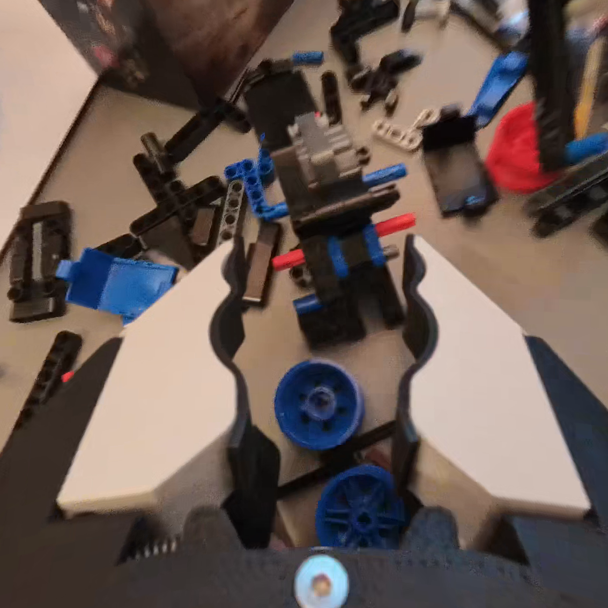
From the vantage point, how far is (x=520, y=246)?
17.2 centimetres

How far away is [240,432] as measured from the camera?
7.4cm

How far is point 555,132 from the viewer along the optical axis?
0.353 feet

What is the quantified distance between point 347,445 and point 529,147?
140 millimetres

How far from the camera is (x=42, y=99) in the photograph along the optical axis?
0.235 metres

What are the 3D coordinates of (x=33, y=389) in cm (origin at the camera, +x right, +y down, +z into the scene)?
(-11.0, 3.5, 18.5)

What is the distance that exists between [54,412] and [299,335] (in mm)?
109

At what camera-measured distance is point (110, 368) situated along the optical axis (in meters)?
0.086

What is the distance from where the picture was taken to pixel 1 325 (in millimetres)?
205

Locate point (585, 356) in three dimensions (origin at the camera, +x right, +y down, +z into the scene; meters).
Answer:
(0.105, 0.019, 0.156)

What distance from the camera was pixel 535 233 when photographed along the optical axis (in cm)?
17.1

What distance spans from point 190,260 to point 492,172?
0.437ft

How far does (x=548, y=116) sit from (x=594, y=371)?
3.79 inches

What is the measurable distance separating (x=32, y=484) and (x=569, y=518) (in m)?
0.077

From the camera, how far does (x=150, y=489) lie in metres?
0.065

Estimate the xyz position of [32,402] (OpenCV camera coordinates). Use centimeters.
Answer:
(-11.1, 4.0, 18.7)

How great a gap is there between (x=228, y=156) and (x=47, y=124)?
0.102 m

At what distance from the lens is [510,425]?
7.2 centimetres
